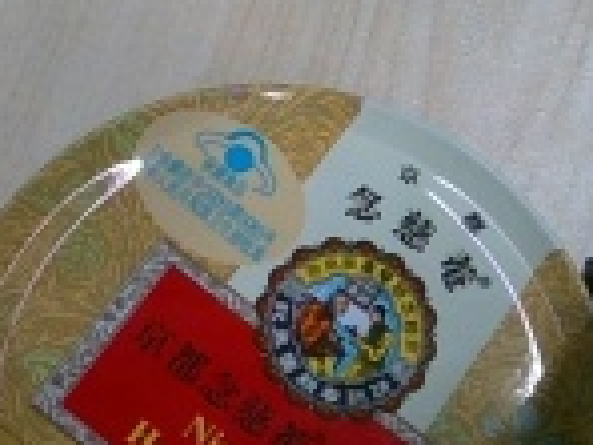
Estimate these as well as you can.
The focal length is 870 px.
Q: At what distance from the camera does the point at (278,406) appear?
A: 75 mm
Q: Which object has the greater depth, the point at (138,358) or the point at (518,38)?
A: the point at (518,38)
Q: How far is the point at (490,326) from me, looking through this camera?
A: 80 mm
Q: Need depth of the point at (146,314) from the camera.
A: 75 mm
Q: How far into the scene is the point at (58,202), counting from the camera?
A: 76 mm
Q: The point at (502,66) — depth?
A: 129 mm
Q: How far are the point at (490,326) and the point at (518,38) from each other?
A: 63 mm
